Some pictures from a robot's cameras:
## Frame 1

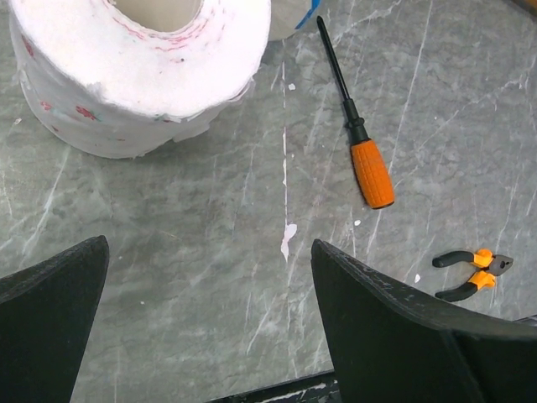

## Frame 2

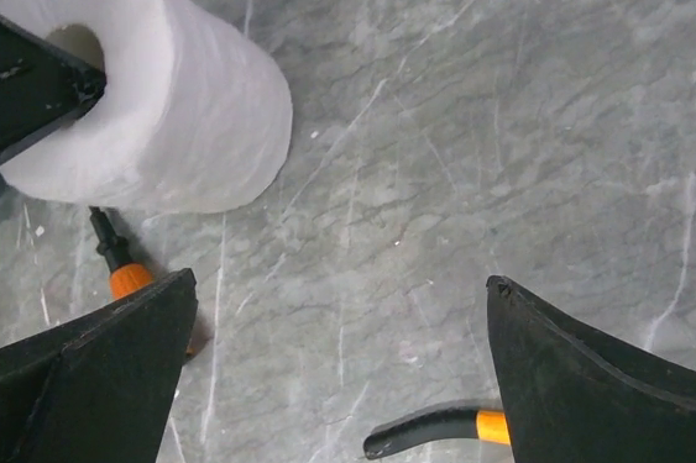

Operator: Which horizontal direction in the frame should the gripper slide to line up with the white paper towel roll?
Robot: Left
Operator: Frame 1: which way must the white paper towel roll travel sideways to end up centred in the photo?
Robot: Right
